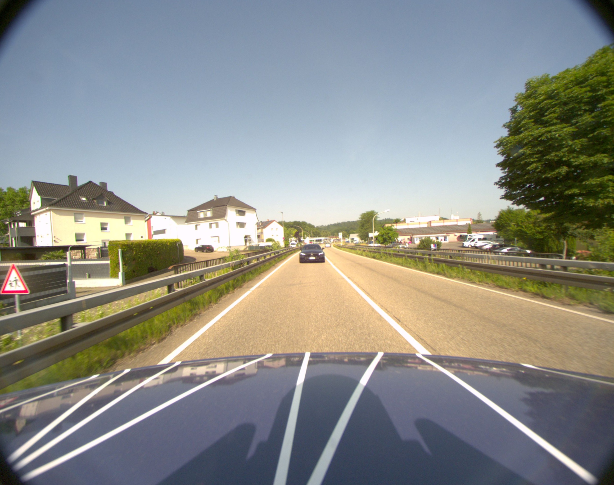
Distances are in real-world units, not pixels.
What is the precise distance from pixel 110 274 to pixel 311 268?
16068 millimetres

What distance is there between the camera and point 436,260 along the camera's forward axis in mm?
10386

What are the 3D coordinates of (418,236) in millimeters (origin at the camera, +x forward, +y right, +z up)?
(75854, 38782, 2793)

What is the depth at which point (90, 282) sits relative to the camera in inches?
667

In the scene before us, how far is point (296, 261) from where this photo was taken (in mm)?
18487

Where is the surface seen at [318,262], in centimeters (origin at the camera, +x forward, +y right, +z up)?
(1897, 94, -153)

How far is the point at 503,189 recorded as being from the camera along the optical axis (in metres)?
13.8

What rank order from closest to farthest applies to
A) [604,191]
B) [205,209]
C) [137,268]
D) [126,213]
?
[604,191] < [137,268] < [126,213] < [205,209]

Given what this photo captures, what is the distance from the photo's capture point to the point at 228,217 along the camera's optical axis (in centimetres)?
4616

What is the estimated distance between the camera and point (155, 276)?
2088 centimetres

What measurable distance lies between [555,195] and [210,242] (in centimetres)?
5029

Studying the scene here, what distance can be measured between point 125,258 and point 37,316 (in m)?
7.06

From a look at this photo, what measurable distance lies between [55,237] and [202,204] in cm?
2717

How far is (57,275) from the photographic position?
12.7 meters

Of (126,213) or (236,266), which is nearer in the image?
(236,266)

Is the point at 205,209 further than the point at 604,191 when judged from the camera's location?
Yes

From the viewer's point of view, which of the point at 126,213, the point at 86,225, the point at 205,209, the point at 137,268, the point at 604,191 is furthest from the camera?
the point at 205,209

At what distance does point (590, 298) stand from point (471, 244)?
54.0m

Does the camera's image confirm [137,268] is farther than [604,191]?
Yes

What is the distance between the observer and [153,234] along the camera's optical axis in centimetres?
6989

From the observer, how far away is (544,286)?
535 cm

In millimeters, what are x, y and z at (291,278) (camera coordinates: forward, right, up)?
(10277, -821, -1582)

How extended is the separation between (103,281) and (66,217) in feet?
68.2
